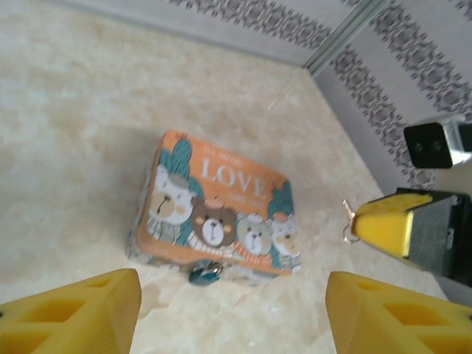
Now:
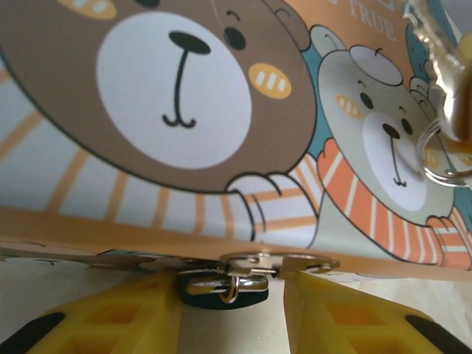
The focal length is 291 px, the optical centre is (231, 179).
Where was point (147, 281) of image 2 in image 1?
on the gripper
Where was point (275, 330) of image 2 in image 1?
[227, 287]
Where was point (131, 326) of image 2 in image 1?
on the gripper
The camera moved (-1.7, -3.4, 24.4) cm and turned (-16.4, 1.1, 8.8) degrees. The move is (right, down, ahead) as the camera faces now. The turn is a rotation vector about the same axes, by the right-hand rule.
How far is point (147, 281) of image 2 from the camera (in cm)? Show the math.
Match in image 1: it moves with the camera, so can't triangulate
Estimated depth ≈ 8.2 cm
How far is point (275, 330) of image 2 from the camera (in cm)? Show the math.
Match in image 1: (227, 287)
Lens distortion: small
Corrected for the turn = (227, 287) rotated by (16.4, -1.1, -8.8) degrees = (231, 199)
Shift in y = 199 - 330 = -131 px
Pixels from centre = 199 - 179 = 20 px
Depth = (focal length · move down - pixels from centre · move ahead) / shift = (291 · (-3.4) - 20 · 24.4) / (-131) = (-989.4 - 488) / (-131) = -1477.4 / (-131) = 11.3 cm
